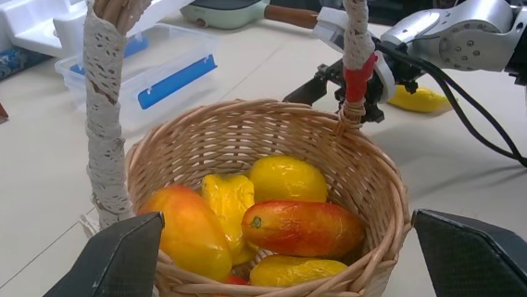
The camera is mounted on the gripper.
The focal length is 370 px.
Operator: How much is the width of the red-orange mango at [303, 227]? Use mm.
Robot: Best guess: 39 millimetres.
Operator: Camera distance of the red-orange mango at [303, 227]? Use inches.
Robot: Estimated at 9.9 inches.
